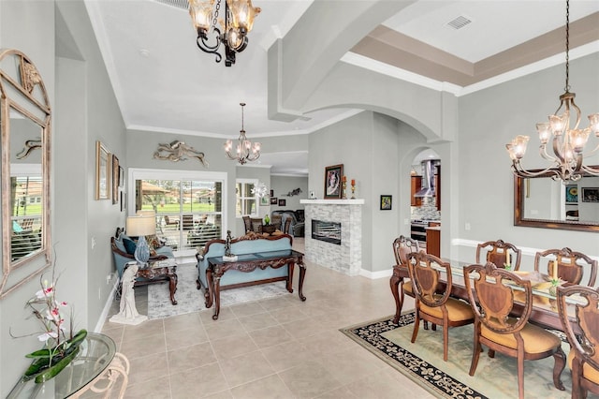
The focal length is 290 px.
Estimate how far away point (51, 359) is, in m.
1.271
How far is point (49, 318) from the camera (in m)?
1.345
